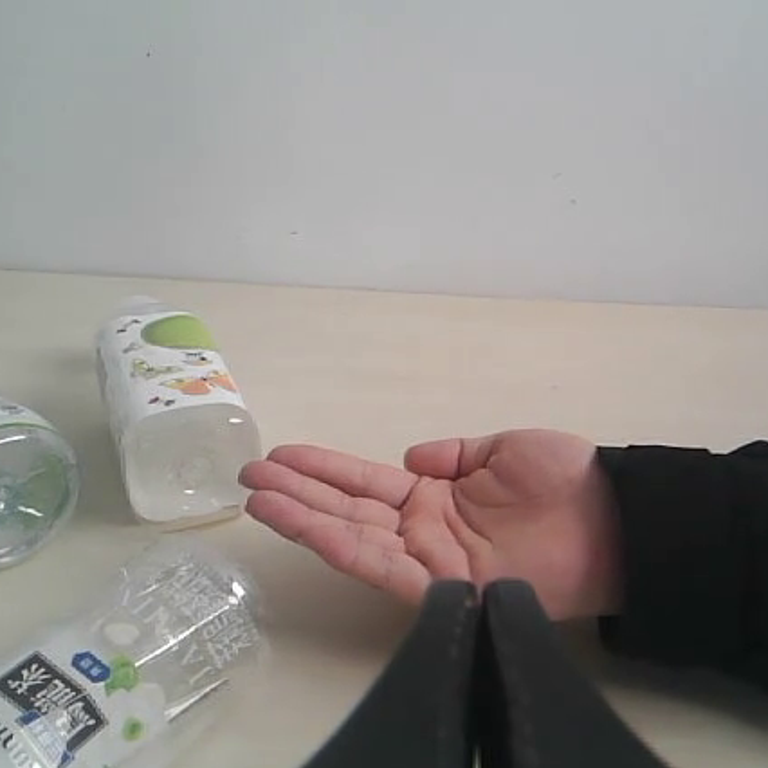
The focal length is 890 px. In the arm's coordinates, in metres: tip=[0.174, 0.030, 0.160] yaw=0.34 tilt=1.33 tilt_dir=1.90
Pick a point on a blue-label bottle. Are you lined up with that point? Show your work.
Blue-label bottle: pixel (65, 713)
Spot straight below the gripper: below the picture
Error right in the picture ≈ -0.115 m
Error up in the picture ≈ 0.088 m
Picture right, in the arm's axes = (cos(yaw), sin(yaw)) = (cos(0.34), sin(0.34)) = (0.943, 0.333)
Picture up, in the arm's axes = (-sin(yaw), cos(yaw)) = (-0.333, 0.943)
Move = error right * picture right + error up * picture up = -0.115 * (0.943, 0.333) + 0.088 * (-0.333, 0.943) = (-0.138, 0.045) m
Target = tip + move = (0.174, 0.030) + (-0.138, 0.045) = (0.036, 0.075) m
Distance to move = sqrt((-0.138)^2 + 0.045^2) = 0.145 m
Lined up (within 0.02 m)? 0.145 >= 0.02, so no
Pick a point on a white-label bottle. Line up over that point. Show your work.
White-label bottle: pixel (172, 406)
Spot straight below the gripper: below the picture
Error right in the picture ≈ -0.131 m
Error up in the picture ≈ 0.259 m
Picture right, in the arm's axes = (cos(yaw), sin(yaw)) = (cos(0.34), sin(0.34)) = (0.943, 0.333)
Picture up, in the arm's axes = (-sin(yaw), cos(yaw)) = (-0.333, 0.943)
Move = error right * picture right + error up * picture up = -0.131 * (0.943, 0.333) + 0.259 * (-0.333, 0.943) = (-0.210, 0.201) m
Target = tip + move = (0.174, 0.030) + (-0.210, 0.201) = (-0.036, 0.231) m
Distance to move = sqrt((-0.210)^2 + 0.201^2) = 0.291 m
Lined up already (within 0.02 m)? 0.291 >= 0.02, so no
